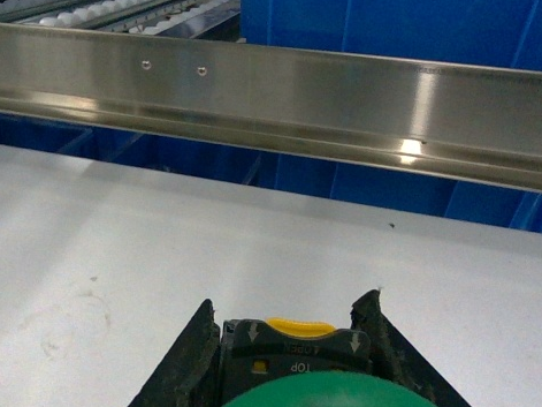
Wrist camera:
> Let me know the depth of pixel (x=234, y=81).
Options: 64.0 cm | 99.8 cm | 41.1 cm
41.1 cm
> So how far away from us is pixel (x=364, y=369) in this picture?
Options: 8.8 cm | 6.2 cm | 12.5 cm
8.8 cm
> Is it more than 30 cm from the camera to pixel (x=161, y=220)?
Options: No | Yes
Yes
